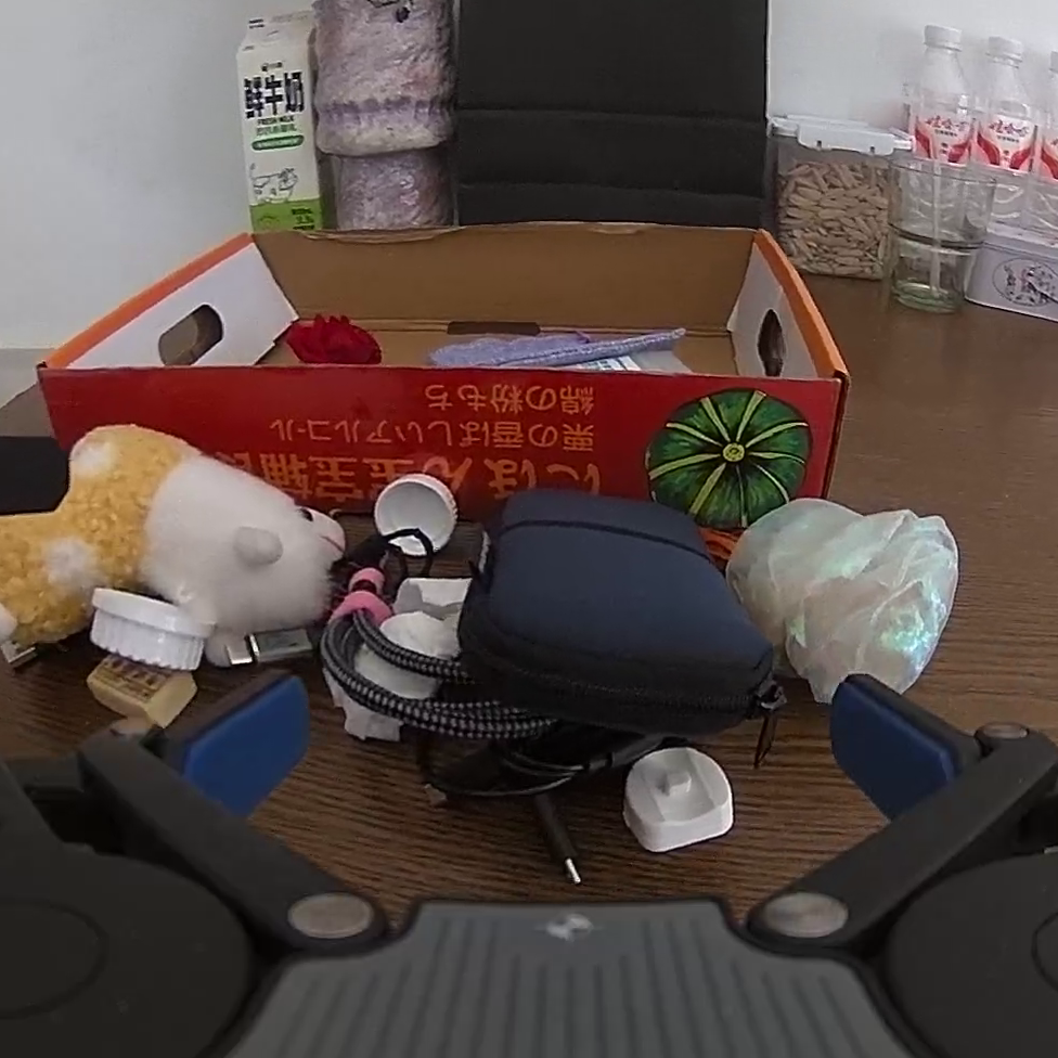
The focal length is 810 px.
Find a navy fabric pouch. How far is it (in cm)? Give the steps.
Position in the image: (597, 613)
Edge pixels: (468, 592), (761, 634)
Span in pixels = sqrt((761 - 468)^2 + (634 - 592)^2) = 296 px
Physical span: about 6.6 cm
Distance from the camera = focal length * physical span / span in pixels = 810 * 6.6 / 296 = 18.1 cm
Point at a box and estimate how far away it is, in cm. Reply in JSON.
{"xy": [218, 397], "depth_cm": 29.3}
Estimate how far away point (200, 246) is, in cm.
84.6
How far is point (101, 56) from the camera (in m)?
0.739
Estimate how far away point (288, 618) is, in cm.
24.1
